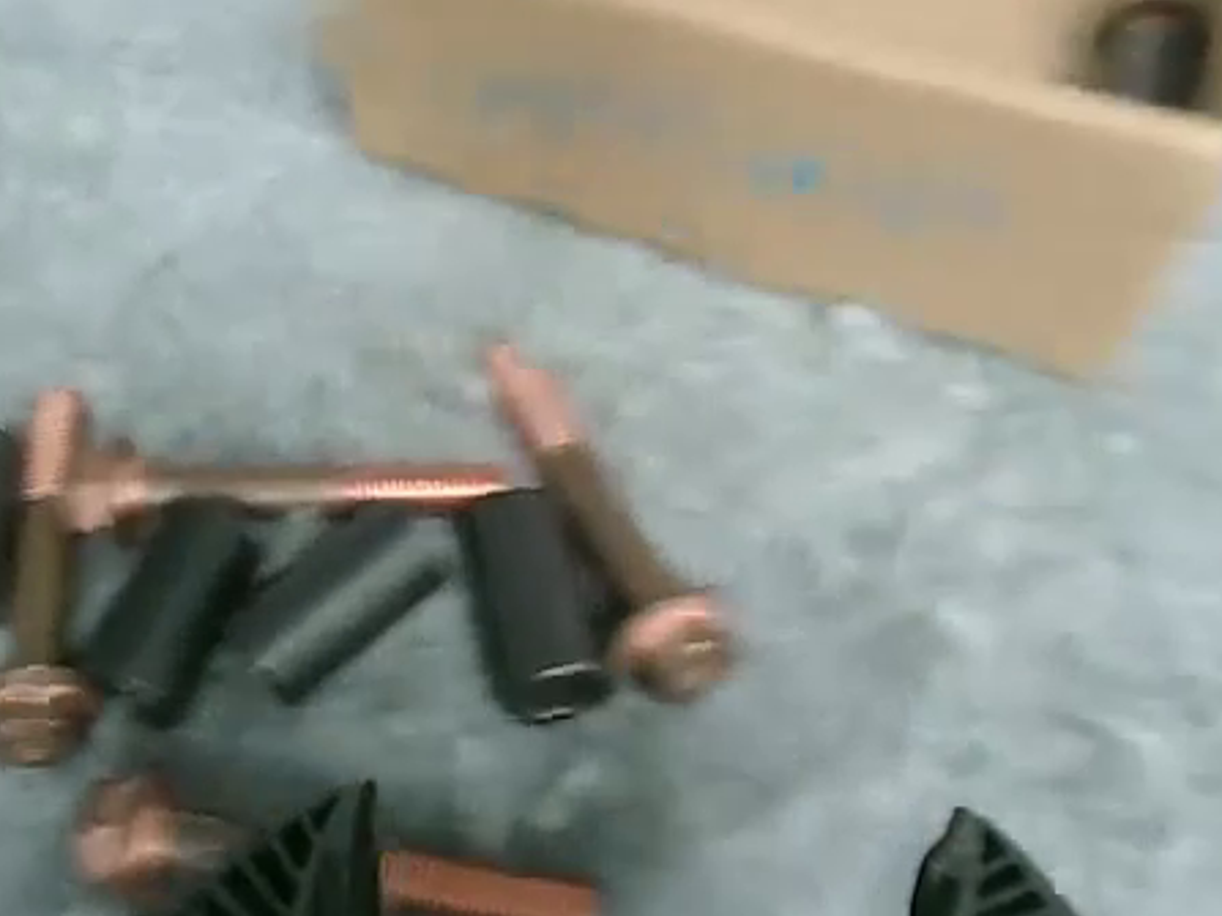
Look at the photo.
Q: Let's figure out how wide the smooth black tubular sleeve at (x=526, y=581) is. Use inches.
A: 0.7 inches.
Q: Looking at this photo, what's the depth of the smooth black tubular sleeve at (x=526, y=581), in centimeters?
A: 19.1 centimeters.
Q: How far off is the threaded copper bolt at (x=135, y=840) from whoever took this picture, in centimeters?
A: 17.6 centimeters.
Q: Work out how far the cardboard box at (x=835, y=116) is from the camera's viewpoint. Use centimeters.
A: 19.5 centimeters.
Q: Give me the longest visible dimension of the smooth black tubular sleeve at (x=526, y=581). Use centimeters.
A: 3.8 centimeters.
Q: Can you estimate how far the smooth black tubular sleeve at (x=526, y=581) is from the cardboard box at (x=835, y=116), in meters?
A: 0.088 meters.
